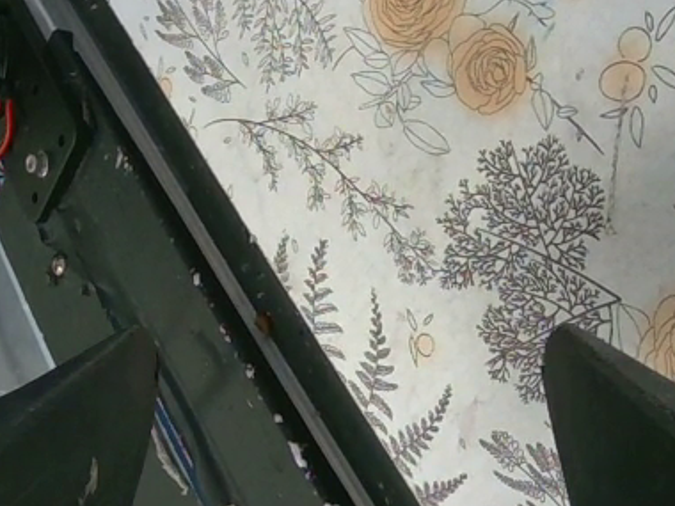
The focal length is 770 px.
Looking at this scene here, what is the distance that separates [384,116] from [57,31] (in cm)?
22.7

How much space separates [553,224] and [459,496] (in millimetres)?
92

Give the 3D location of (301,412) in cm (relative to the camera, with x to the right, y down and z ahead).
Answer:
(-1.4, 6.2, 30.0)

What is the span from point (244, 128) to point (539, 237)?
0.14m

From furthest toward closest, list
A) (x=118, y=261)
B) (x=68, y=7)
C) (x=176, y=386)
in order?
(x=68, y=7)
(x=118, y=261)
(x=176, y=386)

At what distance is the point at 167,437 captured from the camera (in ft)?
1.12

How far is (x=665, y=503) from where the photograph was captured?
9.1cm

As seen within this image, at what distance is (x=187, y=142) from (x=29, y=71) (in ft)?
0.42

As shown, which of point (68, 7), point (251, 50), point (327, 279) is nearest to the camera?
point (327, 279)

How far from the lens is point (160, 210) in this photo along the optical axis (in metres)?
0.35

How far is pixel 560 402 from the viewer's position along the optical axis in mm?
138

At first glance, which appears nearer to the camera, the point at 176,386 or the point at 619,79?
the point at 619,79

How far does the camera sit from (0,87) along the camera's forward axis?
427 millimetres

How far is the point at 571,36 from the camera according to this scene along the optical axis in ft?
0.71

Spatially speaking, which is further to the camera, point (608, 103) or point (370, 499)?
point (370, 499)

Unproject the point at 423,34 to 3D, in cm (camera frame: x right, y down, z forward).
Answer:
(2.8, -7.2, 25.0)

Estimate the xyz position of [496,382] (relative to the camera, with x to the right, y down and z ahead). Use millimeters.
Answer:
(49, 40, 235)

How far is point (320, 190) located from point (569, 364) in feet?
0.54

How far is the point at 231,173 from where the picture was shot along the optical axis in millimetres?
316

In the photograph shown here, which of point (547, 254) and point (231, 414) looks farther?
point (231, 414)

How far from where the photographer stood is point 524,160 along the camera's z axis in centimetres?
22.7

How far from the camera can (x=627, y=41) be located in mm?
205
